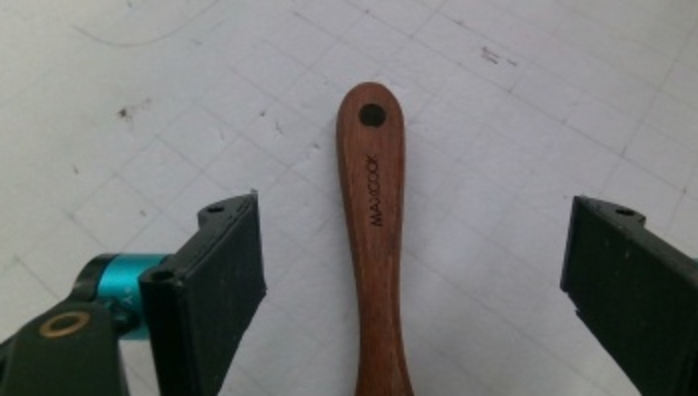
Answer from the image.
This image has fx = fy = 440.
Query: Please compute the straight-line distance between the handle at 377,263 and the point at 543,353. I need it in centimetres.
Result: They're about 5.8 cm apart.
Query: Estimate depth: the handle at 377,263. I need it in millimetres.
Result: It's about 129 mm away.
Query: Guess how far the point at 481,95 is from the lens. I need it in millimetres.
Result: Depth: 170 mm.
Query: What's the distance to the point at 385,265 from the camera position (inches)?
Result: It's about 5.1 in away.
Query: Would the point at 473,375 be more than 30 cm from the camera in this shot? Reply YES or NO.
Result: NO
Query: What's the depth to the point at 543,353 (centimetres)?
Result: Depth: 12.9 cm.
